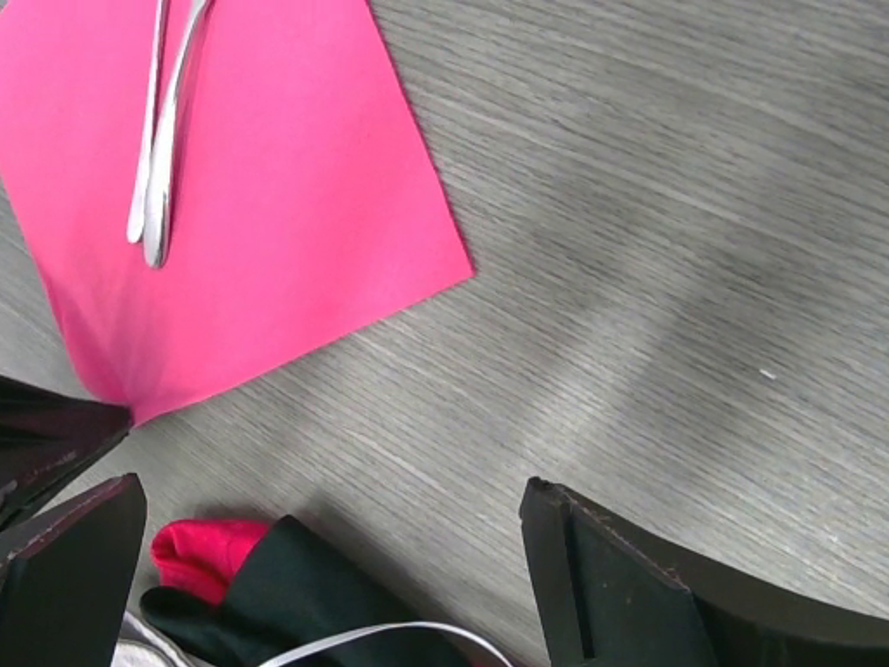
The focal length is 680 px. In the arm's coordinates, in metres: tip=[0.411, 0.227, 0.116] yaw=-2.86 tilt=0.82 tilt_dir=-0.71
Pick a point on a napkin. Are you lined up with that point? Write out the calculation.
Napkin: at (314, 226)
Where the gripper would land if lowered vertically: (484, 414)
Error right in the image ≈ -0.067 m
Error up in the image ≈ 0.063 m
Image right, in the arm's axes = (cos(yaw), sin(yaw)) = (cos(-2.86), sin(-2.86)) = (-0.961, -0.278)
Image up, in the arm's axes = (-sin(yaw), cos(yaw)) = (0.278, -0.961)
Move = error right × image right + error up × image up = -0.067 × (-0.961, -0.278) + 0.063 × (0.278, -0.961) = (0.082, -0.042) m
New position = tip + move = (0.411, 0.227) + (0.082, -0.042) = (0.493, 0.185) m
Distance to move = √(0.082² + (-0.042)²) = 0.092 m
Lined up (within 0.02 m)? 0.092 ≥ 0.02, so no
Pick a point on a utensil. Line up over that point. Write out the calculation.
Utensil: at (160, 189)
Where the gripper would land if lowered vertically: (484, 414)
Error right in the image ≈ -0.139 m
Error up in the image ≈ 0.080 m
Image right, in the arm's axes = (cos(yaw), sin(yaw)) = (cos(-2.86), sin(-2.86)) = (-0.961, -0.278)
Image up, in the arm's axes = (-sin(yaw), cos(yaw)) = (0.278, -0.961)
Move = error right × image right + error up × image up = -0.139 × (-0.961, -0.278) + 0.080 × (0.278, -0.961) = (0.156, -0.038) m
New position = tip + move = (0.411, 0.227) + (0.156, -0.038) = (0.567, 0.189) m
Distance to move = √(0.156² + (-0.038)²) = 0.161 m
Already lined up (within 0.02 m)? 0.161 ≥ 0.02, so no
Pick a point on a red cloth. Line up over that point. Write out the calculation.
Red cloth: at (198, 555)
Where the gripper would land if lowered vertically: (484, 414)
Error right in the image ≈ -0.128 m
Error up in the image ≈ -0.078 m
Image right, in the arm's axes = (cos(yaw), sin(yaw)) = (cos(-2.86), sin(-2.86)) = (-0.961, -0.278)
Image up, in the arm's axes = (-sin(yaw), cos(yaw)) = (0.278, -0.961)
Move = error right × image right + error up × image up = -0.128 × (-0.961, -0.278) + (-0.078) × (0.278, -0.961) = (0.101, 0.111) m
New position = tip + move = (0.411, 0.227) + (0.101, 0.111) = (0.512, 0.338) m
Distance to move = √(0.101² + 0.111²) = 0.150 m
Already lined up (within 0.02 m)? 0.150 ≥ 0.02, so no
